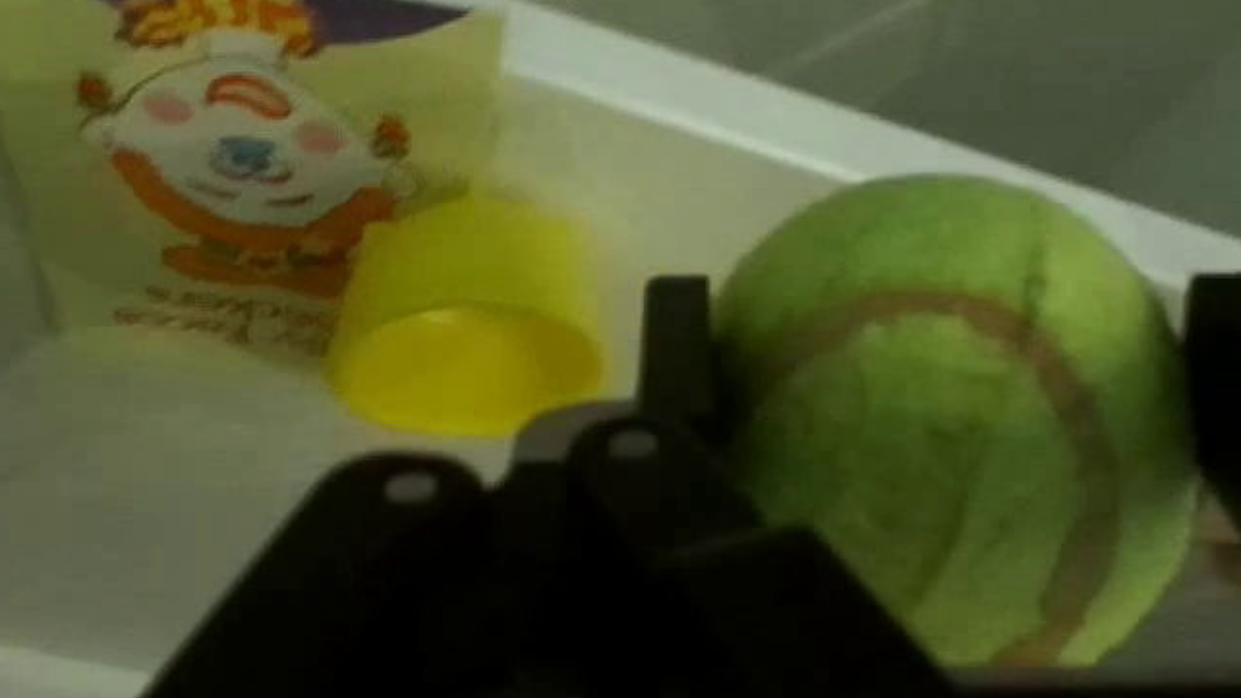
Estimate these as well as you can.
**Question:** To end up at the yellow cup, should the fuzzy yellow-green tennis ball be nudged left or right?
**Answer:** left

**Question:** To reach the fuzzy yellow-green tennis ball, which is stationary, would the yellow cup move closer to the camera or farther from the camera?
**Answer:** closer

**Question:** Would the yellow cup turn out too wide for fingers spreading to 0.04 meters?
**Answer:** yes

